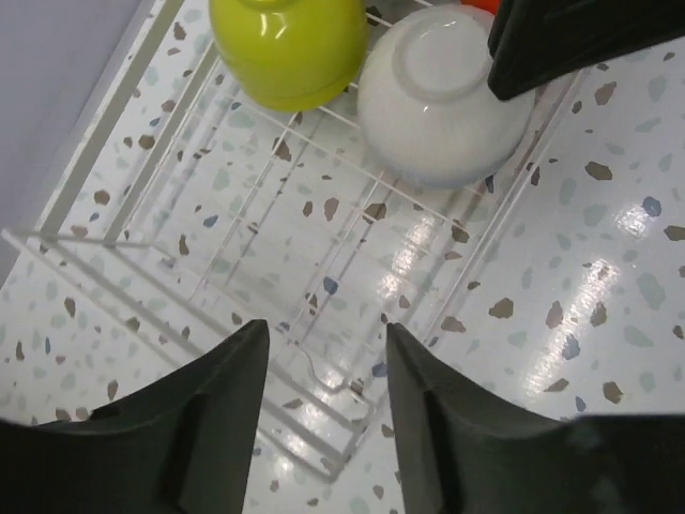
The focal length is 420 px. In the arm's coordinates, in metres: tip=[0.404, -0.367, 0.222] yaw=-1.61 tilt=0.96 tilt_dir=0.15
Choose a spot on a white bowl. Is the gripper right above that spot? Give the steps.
White bowl: pixel (444, 91)
Where the gripper would land: (397, 313)
Offset right in the image ≈ 0.042 m
Offset up in the image ≈ 0.126 m
Image right, in the arm's axes = (cos(yaw), sin(yaw)) = (cos(-1.61), sin(-1.61)) = (-0.039, -0.999)
Image up, in the arm's axes = (-sin(yaw), cos(yaw)) = (0.999, -0.039)
Move = offset right * image right + offset up * image up = 0.042 * (-0.039, -0.999) + 0.126 * (0.999, -0.039) = (0.124, -0.047) m
Target = tip + move = (0.404, -0.367) + (0.124, -0.047) = (0.528, -0.414) m
Length of the move = sqrt(0.124^2 + (-0.047)^2) = 0.133 m
Lined up (within 0.02 m)? 0.133 >= 0.02, so no
